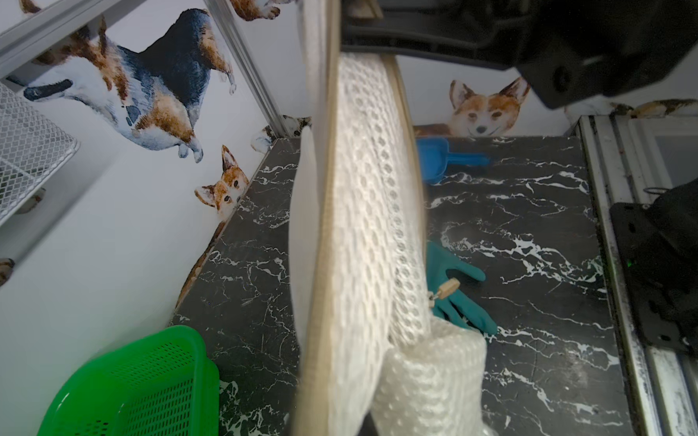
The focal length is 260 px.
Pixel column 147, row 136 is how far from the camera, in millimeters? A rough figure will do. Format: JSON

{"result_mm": 473}

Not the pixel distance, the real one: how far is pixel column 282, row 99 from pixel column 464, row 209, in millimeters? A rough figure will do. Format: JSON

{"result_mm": 556}

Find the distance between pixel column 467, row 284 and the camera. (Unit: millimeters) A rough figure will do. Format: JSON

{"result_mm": 432}

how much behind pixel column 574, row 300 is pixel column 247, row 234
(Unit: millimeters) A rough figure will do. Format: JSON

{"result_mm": 211}

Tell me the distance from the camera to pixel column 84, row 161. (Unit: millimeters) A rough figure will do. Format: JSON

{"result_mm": 389}

